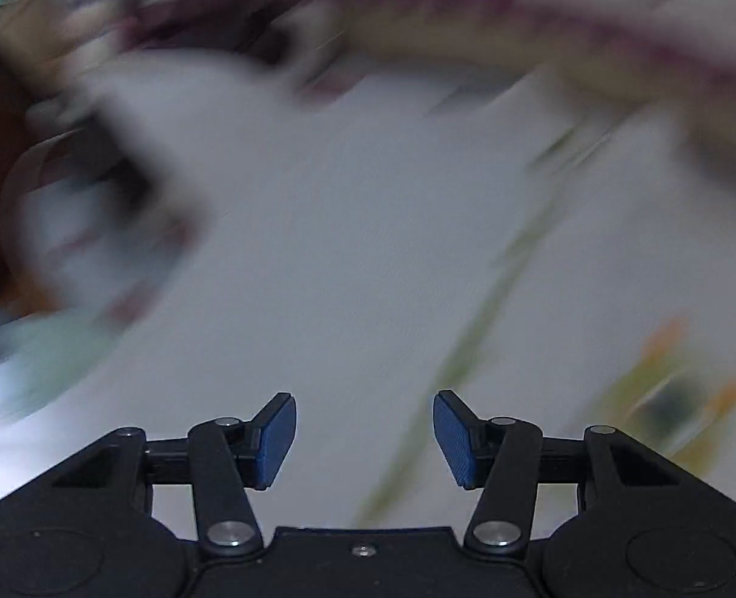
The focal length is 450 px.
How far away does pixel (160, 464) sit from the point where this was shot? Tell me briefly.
The camera is 8.3 cm from pixel (160, 464).
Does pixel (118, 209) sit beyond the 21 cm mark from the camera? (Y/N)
Y.
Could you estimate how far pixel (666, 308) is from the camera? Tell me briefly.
27.0 cm, roughly.
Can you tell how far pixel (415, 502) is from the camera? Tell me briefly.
Looks like 27.8 cm.
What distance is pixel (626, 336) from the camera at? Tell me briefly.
It's about 27.0 cm away.
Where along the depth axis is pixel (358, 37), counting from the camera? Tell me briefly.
That's 53.2 cm.
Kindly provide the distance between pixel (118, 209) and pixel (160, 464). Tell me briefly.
They're about 46.6 cm apart.
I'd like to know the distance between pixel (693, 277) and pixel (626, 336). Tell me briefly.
My estimate is 8.2 cm.
